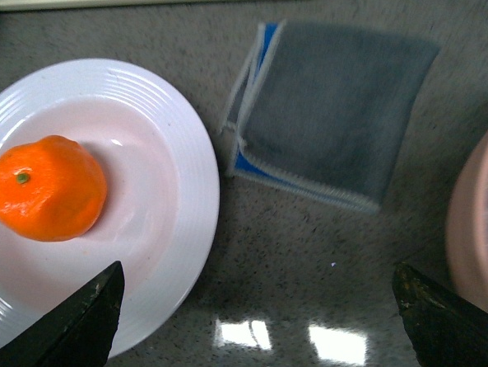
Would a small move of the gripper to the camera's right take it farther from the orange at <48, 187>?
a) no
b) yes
b)
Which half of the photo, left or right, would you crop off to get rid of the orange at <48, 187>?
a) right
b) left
b)
